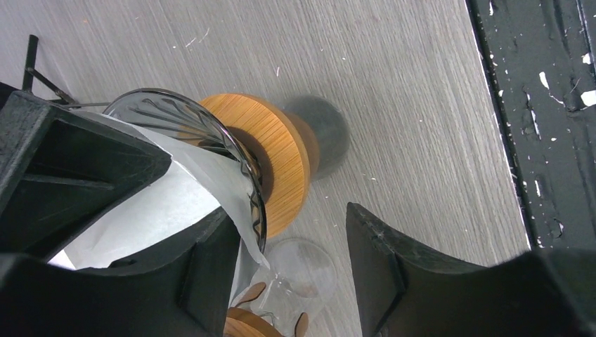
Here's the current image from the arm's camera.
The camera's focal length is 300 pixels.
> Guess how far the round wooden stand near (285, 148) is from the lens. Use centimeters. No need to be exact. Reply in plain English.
18 cm or so.
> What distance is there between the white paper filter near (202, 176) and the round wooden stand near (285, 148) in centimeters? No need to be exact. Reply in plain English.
I get 6 cm.
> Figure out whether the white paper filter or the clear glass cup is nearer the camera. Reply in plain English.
The white paper filter is the nearer one.
